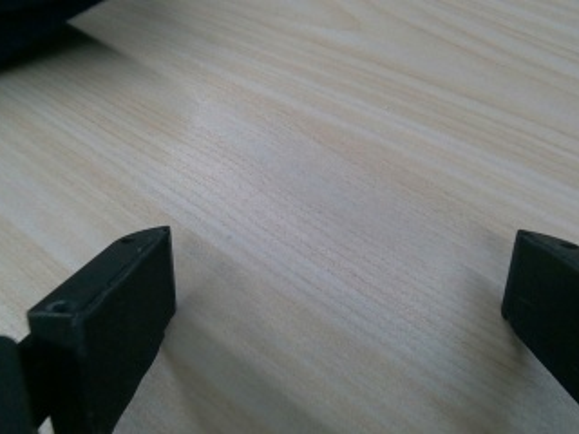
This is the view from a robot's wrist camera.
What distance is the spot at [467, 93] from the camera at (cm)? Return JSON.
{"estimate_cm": 13.7}
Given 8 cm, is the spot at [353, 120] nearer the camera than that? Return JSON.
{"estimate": false}
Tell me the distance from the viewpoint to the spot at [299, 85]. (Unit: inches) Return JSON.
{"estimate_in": 5.6}
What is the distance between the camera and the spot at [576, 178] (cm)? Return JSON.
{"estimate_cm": 12.0}
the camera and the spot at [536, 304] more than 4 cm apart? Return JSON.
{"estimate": true}
